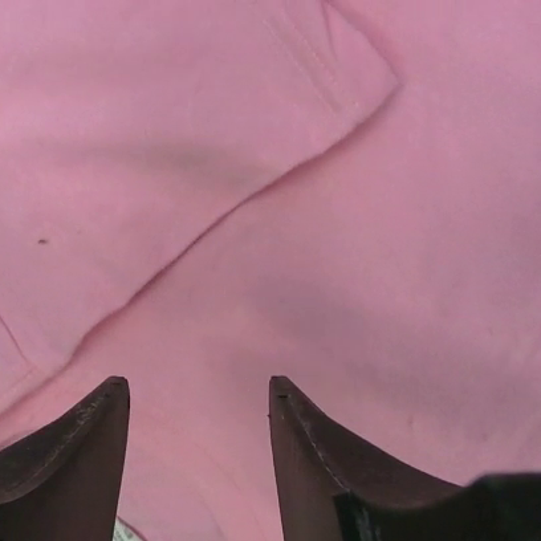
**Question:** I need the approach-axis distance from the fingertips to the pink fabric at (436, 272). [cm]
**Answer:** ~4.3 cm

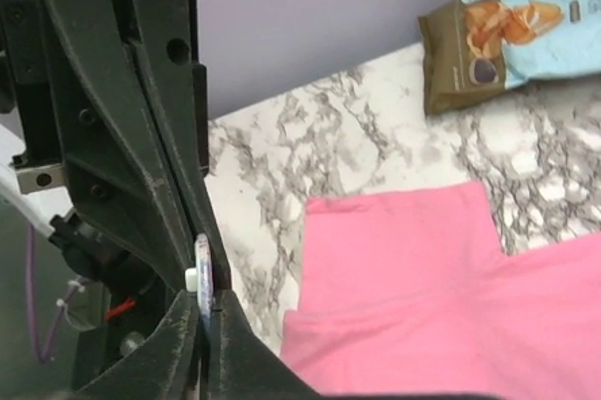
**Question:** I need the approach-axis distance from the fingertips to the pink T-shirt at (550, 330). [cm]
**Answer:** ~12.9 cm

